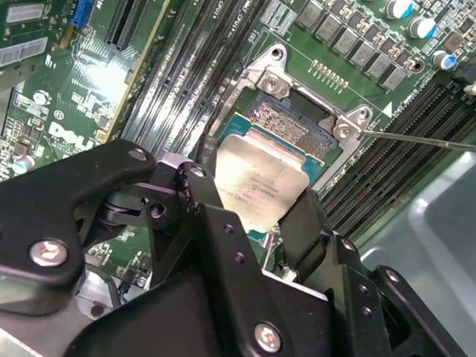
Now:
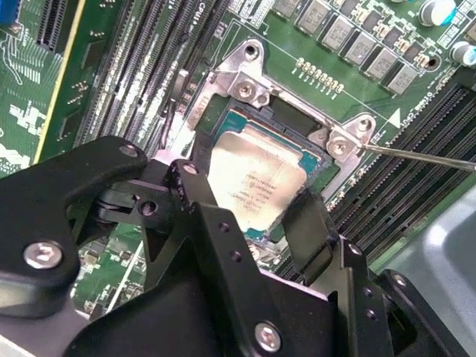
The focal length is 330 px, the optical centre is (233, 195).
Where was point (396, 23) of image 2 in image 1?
[390, 35]
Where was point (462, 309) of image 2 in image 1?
[437, 260]
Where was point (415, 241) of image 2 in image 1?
[402, 212]
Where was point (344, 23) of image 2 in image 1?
[351, 34]
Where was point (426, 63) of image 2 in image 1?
[413, 66]
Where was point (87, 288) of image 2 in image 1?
[121, 254]
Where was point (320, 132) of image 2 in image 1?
[328, 120]
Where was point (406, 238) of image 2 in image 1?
[394, 209]
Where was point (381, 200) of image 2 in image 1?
[375, 177]
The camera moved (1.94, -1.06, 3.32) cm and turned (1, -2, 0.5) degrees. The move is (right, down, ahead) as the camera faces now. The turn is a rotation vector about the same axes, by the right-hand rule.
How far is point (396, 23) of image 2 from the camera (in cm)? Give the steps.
Same point in image 1: (390, 35)
Lens distortion: small
Corrected for the turn = (390, 35) rotated by (-1, 2, -0.5) degrees = (402, 38)
Shift in y = 38 - 23 = 15 px
Pixels from centre = 38 - 195 = -157 px
Depth = (focal length · move down - pixels from centre · move ahead) / shift = (330 · (-1.06) - (-157) · 3.32) / 15 = (-349.8 - (-521.24)) / 15 = 171.44 / 15 = 11.4 cm
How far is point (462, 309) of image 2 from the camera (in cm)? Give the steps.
Same point in image 1: (437, 260)
Lens distortion: small
Corrected for the turn = (437, 260) rotated by (-1, 2, -0.5) degrees = (455, 266)
Shift in y = 266 - 309 = -43 px
Pixels from centre = 266 - 195 = 71 px
Depth = (focal length · move down - pixels from centre · move ahead) / shift = (330 · (-1.06) - 71 · 3.32) / (-43) = (-349.8 - 235.72) / (-43) = -585.52 / (-43) = 13.6 cm
